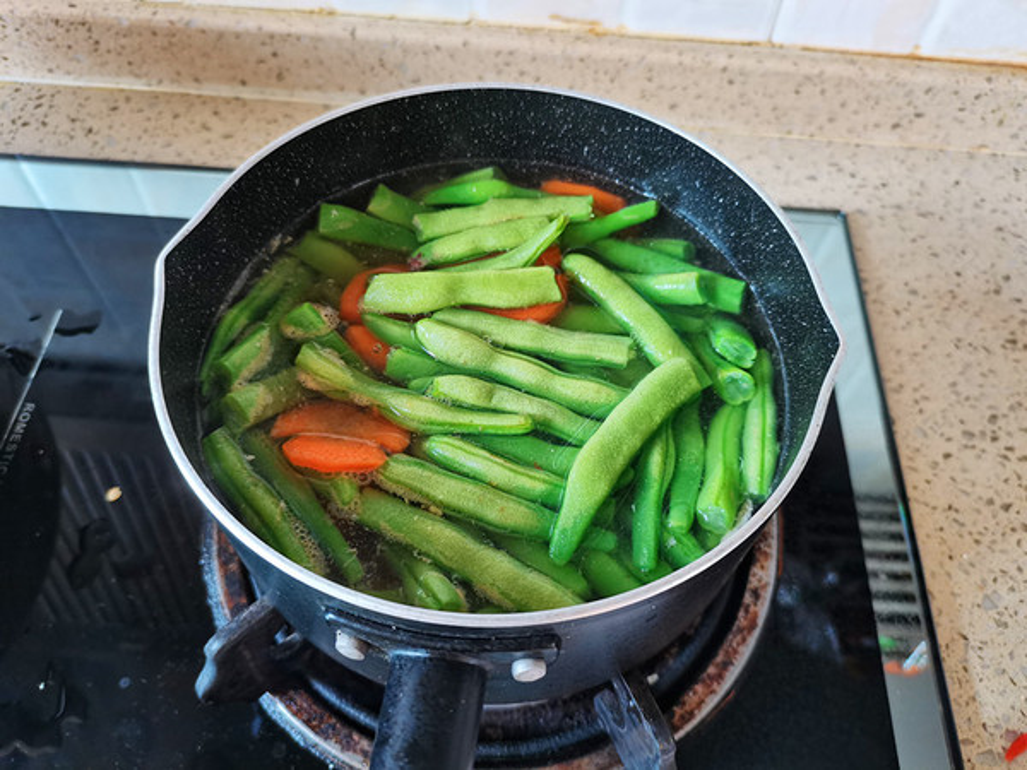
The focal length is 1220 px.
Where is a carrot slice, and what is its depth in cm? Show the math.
Pixel: (341, 423)
Endpoints: (278, 416), (409, 435)
Size in the image = √((409 − 278)² + (435 − 416)²) = 132 px
Physical size ≈ 3.8 cm
Depth = focal length × physical size ÷ size in the image = 1220 × 3.8 ÷ 132 = 35.1 cm
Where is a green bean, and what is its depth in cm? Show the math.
Pixel: (399, 399)
Endpoints: (296, 363), (528, 432)
Size in the image = √((528 − 296)² + (432 − 363)²) = 242 px
Physical size ≈ 6.9 cm
Depth = focal length × physical size ÷ size in the image = 1220 × 6.9 ÷ 242 = 34.8 cm
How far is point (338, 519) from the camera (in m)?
0.333
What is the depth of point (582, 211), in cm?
38.3
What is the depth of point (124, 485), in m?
0.368
